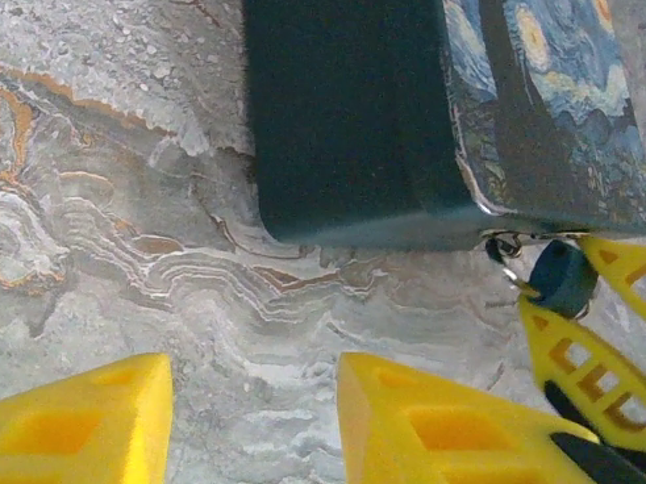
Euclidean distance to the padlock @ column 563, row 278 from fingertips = 13.7 cm
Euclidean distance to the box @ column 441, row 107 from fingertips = 8.0 cm
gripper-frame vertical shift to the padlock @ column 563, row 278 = down 3.3 cm
